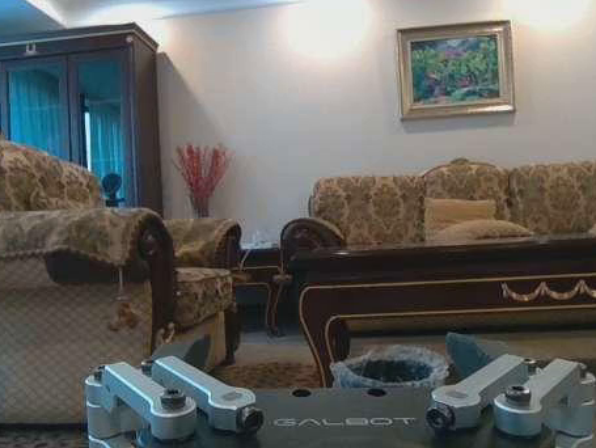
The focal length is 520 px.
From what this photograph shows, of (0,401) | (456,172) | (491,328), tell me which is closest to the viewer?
(0,401)

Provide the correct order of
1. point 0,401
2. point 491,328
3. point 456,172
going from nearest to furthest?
1. point 0,401
2. point 491,328
3. point 456,172

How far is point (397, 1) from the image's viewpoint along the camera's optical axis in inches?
145.71

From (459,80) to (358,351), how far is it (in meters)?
2.176

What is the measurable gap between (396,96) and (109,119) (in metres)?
2.009

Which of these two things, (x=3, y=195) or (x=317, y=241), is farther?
(x=317, y=241)

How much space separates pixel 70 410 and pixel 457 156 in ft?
9.692

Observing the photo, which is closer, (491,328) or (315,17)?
(491,328)

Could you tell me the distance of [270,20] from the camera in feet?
12.503

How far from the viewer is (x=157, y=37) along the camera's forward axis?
391.1 cm

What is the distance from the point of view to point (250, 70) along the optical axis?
12.520ft

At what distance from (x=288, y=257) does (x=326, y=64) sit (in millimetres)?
1693

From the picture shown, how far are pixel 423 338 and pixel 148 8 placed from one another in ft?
10.262

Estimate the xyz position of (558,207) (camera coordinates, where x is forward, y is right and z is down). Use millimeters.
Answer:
(3172, 1618, -100)

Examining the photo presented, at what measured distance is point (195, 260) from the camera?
2.214m

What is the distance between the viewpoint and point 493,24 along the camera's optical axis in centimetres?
358.1

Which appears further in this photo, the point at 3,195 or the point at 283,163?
the point at 283,163

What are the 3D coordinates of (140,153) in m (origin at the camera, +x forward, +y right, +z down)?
(3.540, -1.067, -0.477)

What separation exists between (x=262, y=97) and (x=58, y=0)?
1714mm

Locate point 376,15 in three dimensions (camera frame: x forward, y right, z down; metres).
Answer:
(3.717, 0.572, -1.505)

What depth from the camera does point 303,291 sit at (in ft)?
5.222

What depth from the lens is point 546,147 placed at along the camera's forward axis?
3.539 metres

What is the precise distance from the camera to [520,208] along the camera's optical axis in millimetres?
3237
